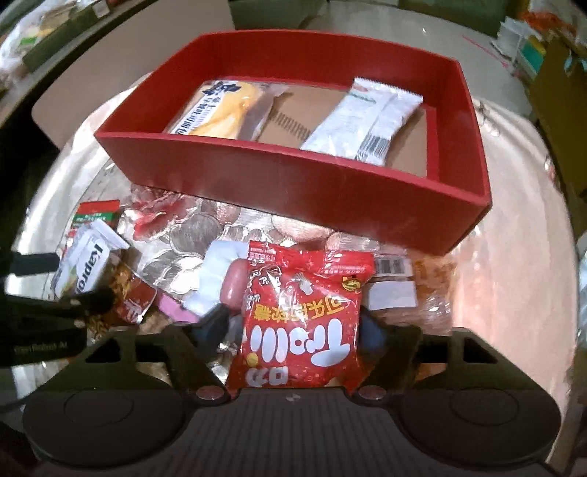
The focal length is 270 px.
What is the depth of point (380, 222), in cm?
16.3
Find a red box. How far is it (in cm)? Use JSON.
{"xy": [426, 214], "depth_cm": 13.8}
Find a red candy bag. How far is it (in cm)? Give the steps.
Location: (302, 298)
Endpoints: (243, 315), (357, 328)
Size in pixels = sqrt((357 - 243)^2 + (328 - 315)^2) = 115 px
True size ≈ 5.5 cm
Distance from the camera = focal length * true size / size in pixels = 270 * 5.5 / 115 = 12.9 cm
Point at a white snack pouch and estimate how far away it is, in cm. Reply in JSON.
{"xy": [343, 131], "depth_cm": 19.8}
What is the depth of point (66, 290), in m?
0.159
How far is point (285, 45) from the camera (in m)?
0.229
